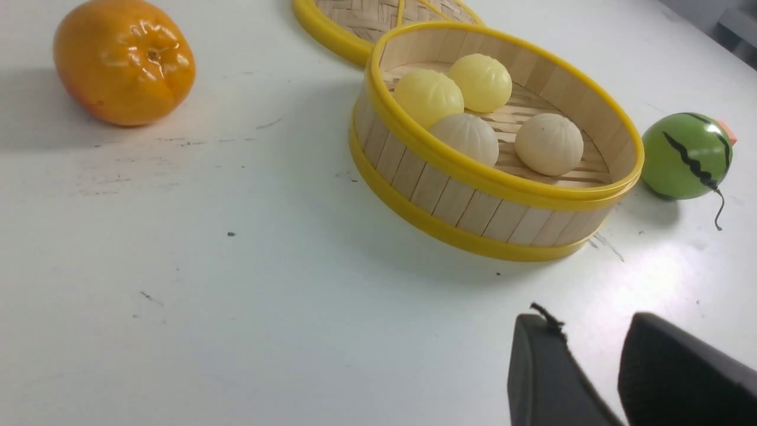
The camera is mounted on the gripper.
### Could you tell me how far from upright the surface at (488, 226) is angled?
Approx. 2 deg.

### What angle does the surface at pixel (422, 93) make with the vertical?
Approx. 62 deg.

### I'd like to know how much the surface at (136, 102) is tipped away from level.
Approx. 87 deg.

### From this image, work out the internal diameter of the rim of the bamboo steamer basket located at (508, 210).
Approx. 211 mm.

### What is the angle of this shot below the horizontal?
Approx. 41 deg.

